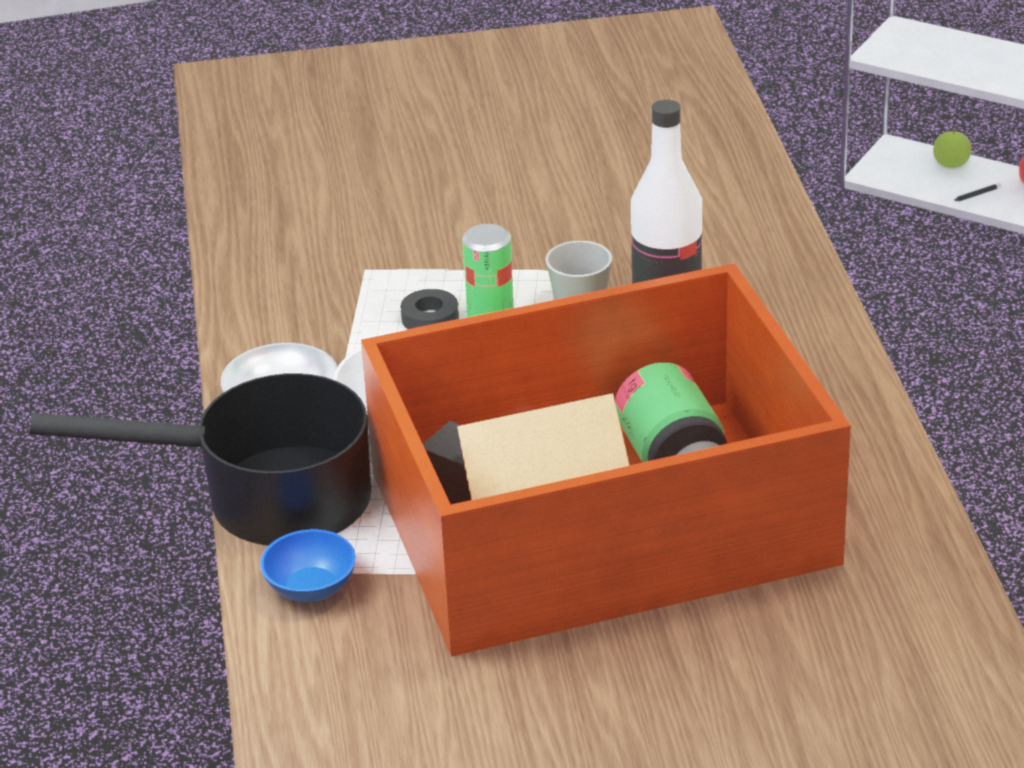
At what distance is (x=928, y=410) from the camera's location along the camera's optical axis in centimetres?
388.1

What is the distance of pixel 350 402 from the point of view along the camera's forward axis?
8.155 ft

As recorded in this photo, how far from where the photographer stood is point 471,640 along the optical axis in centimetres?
227.9

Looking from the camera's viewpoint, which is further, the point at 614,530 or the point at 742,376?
the point at 742,376

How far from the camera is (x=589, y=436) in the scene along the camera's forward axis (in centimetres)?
231.3

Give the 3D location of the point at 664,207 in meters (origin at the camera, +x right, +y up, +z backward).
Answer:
(0.161, 0.186, -2.547)

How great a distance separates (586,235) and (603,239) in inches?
0.88

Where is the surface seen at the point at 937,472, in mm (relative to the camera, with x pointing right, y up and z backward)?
(437, -91, -2482)

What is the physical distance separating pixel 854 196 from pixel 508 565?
7.636ft

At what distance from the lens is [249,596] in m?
2.366

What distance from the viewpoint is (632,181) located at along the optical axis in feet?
9.767

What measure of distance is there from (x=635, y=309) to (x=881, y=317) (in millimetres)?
1692

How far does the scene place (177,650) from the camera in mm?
3484

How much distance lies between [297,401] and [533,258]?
0.438 metres

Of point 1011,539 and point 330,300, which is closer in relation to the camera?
point 330,300

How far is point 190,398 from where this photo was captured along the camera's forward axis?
399.0 centimetres

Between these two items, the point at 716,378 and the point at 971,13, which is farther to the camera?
the point at 971,13

